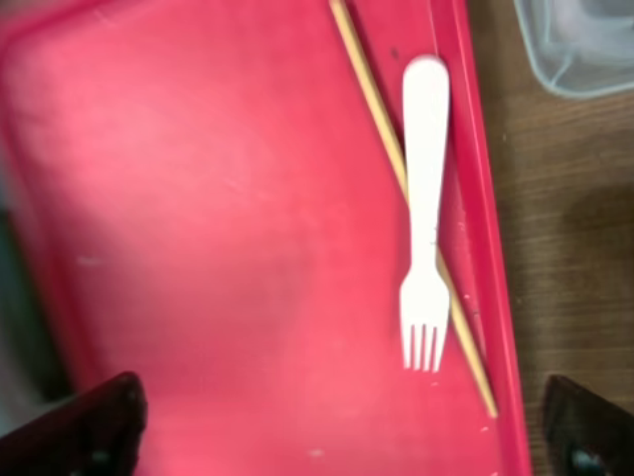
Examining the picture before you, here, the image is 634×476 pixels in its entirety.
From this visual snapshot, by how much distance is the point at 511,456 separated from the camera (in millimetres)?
243

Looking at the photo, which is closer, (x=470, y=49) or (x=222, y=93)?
(x=470, y=49)

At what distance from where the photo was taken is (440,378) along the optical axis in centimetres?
24.6

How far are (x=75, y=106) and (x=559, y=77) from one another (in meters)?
0.278

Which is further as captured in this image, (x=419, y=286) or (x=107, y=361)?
(x=107, y=361)

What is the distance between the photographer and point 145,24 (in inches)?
9.80

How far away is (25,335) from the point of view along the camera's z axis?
323mm

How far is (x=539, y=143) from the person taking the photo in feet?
0.665

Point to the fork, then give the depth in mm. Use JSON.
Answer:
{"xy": [423, 210], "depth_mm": 215}

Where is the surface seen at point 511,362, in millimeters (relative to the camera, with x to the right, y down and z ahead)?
(102, 65, 218)

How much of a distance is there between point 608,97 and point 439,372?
0.547 ft

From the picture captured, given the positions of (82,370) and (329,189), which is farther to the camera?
(82,370)

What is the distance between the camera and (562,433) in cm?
8.3

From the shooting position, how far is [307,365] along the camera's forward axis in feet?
0.895

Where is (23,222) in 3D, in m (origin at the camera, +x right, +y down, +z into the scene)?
(-0.205, -0.011, 0.310)

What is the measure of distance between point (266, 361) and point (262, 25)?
0.201 m

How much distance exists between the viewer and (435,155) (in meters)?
0.208

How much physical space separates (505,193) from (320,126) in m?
0.103
